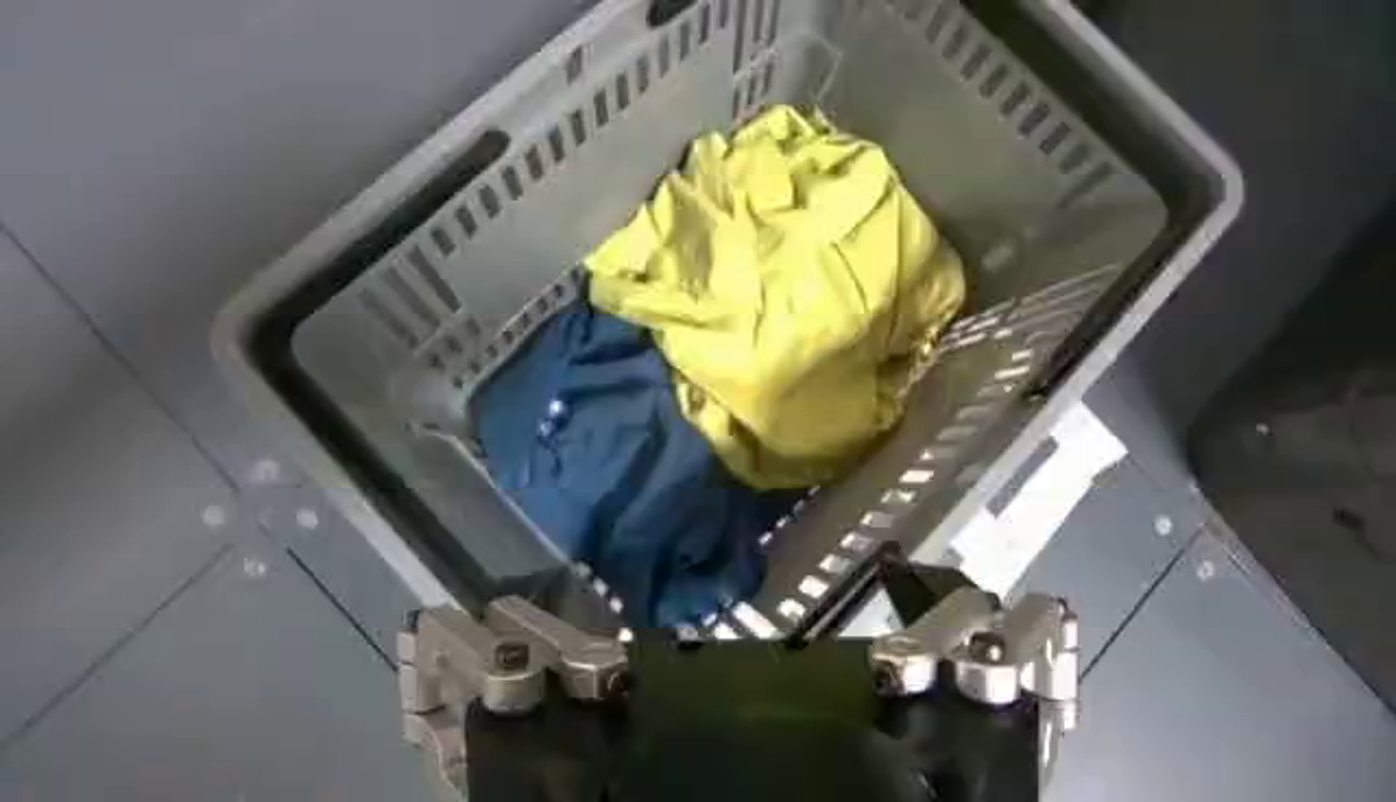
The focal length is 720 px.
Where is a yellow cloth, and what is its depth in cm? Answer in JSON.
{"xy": [781, 266], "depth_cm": 46.7}
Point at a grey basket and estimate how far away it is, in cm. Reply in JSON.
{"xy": [1078, 188], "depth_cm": 41.8}
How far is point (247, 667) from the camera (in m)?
0.492
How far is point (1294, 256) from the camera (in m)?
0.614
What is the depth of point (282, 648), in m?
0.497
